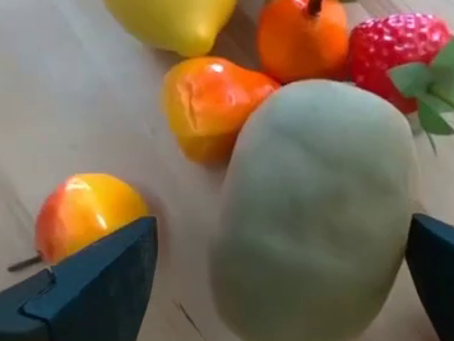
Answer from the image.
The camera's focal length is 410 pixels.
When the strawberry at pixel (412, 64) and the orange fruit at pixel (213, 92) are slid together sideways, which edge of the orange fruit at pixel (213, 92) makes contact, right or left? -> Right.
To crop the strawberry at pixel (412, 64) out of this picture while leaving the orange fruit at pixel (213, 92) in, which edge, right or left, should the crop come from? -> Right.
